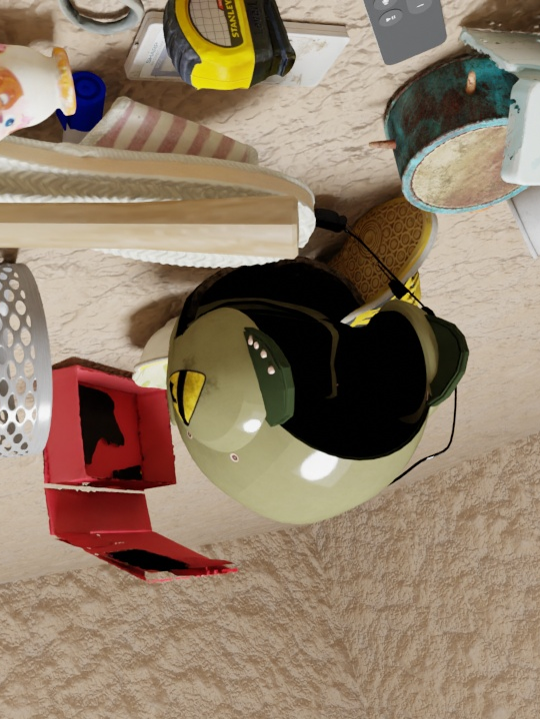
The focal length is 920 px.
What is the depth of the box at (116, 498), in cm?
105.2
